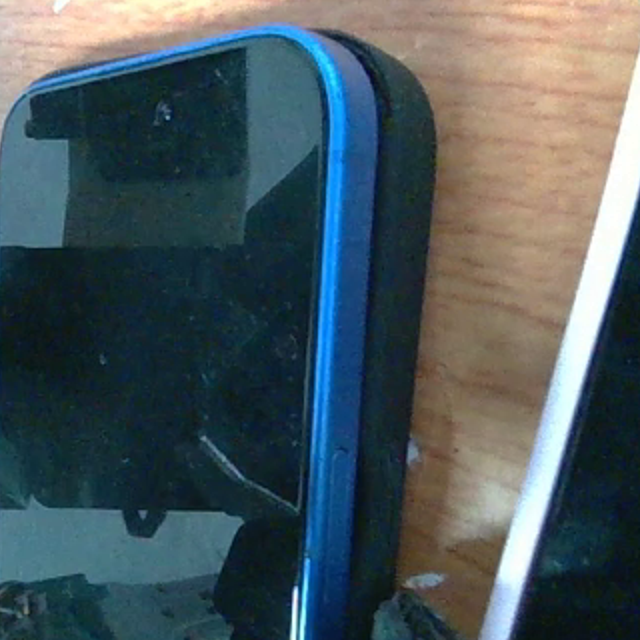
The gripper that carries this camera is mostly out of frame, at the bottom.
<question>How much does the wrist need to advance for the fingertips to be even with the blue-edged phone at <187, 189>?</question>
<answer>Roughly 2.4 cm</answer>
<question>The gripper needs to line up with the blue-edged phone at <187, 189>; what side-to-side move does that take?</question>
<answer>0.4 cm left</answer>
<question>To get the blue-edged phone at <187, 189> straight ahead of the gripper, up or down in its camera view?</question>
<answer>Up</answer>
